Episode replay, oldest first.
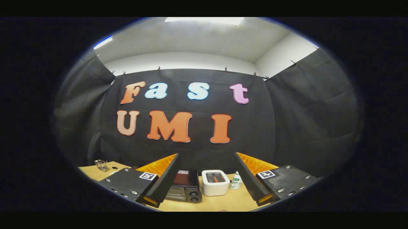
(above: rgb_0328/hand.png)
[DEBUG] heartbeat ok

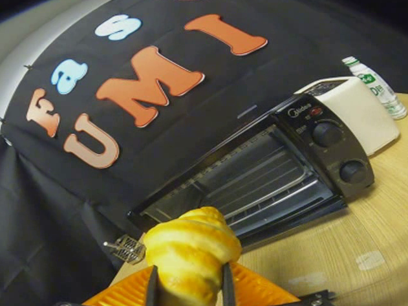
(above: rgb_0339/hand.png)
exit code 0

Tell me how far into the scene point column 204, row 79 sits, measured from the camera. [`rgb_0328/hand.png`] 93.5 centimetres.
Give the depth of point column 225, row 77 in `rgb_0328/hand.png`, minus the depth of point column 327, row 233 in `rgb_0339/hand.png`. 74.0 centimetres.
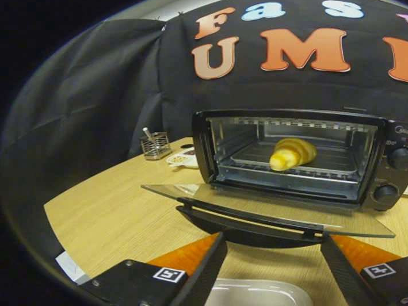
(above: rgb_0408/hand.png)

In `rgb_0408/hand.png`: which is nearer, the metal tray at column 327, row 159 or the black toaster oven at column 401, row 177 The black toaster oven.
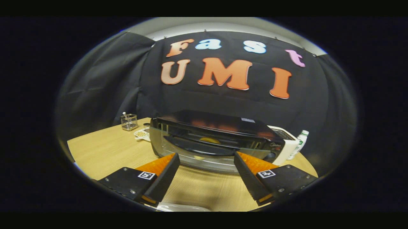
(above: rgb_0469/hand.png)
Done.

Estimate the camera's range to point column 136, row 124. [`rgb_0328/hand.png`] 79.1 centimetres.
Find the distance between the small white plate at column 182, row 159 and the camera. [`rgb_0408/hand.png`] 64.3 centimetres.
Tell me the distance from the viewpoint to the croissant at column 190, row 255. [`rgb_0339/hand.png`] 11.8 centimetres.
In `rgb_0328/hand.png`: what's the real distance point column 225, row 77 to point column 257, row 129 65.9 centimetres.
